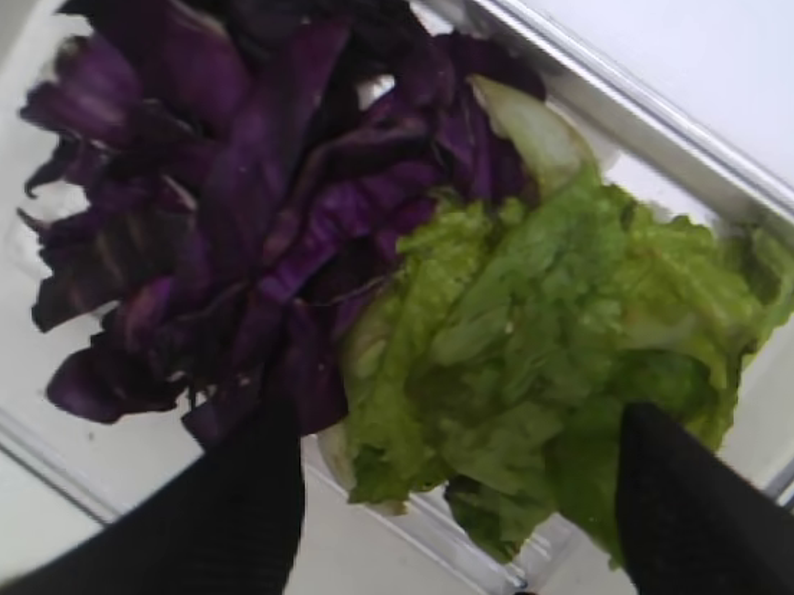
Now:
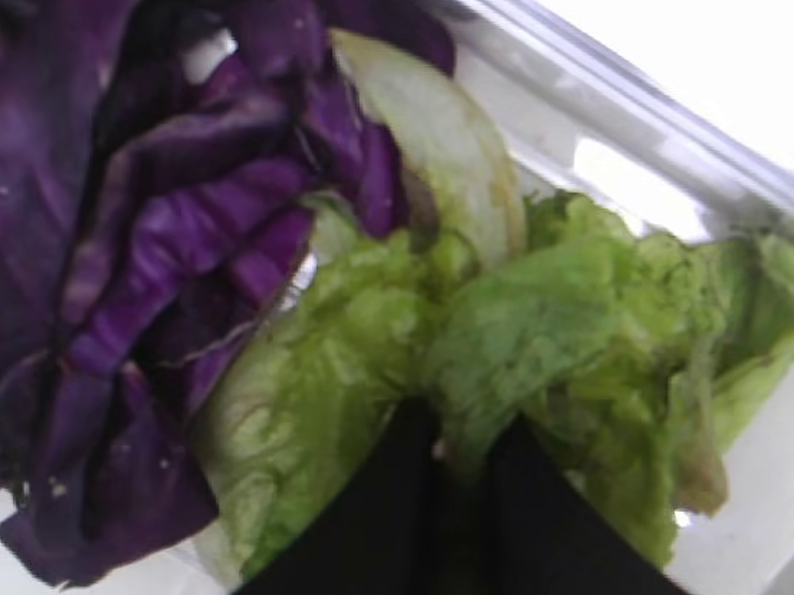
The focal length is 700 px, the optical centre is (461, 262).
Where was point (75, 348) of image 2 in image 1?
[262, 285]
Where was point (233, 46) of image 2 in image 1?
[391, 86]
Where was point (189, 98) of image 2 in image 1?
[358, 119]
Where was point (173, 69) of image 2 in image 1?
[351, 99]
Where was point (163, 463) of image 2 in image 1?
[320, 366]
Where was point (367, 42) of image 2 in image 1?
[487, 86]
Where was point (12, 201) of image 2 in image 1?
[247, 177]
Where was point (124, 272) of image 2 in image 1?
[304, 234]
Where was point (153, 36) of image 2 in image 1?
[343, 75]
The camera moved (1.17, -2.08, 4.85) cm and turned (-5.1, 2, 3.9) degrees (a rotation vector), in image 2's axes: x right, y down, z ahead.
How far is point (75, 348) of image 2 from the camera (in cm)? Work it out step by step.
Match in image 1: (262, 285)
Lens distortion: small
Without the rotation = (262, 285) rotated by (5.1, -2, -3.9) degrees = (235, 237)
Disparity in x = 235 - 75 = 160 px
Pixels from centre = 235 - 461 = -226 px
Depth = (focal length * move right - pixels from centre * move ahead) / disparity = (700 * 1.17 - (-226) * 4.85) / 160 = (819 - (-1096.1)) / 160 = 1915.1 / 160 = 12.0 cm
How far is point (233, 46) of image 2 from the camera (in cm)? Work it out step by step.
Match in image 1: (391, 86)
Lens distortion: small
Without the rotation = (391, 86) rotated by (5.1, -2, -3.9) degrees = (350, 23)
Disparity in x = 350 - 233 = 117 px
Pixels from centre = 350 - 461 = -111 px
Depth = (focal length * move right - pixels from centre * move ahead) / disparity = (700 * 1.17 - (-111) * 4.85) / 117 = (819 - (-538.35)) / 117 = 1357.35 / 117 = 11.6 cm
